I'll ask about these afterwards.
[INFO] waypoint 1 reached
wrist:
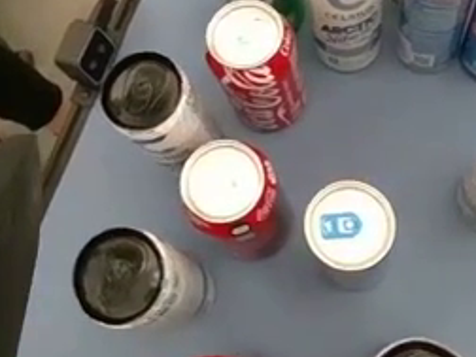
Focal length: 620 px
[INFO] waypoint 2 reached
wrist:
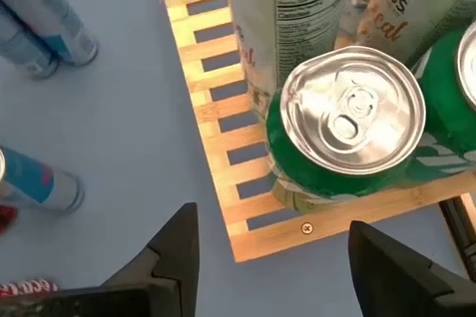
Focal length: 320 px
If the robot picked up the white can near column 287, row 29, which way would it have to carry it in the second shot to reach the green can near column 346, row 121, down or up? down
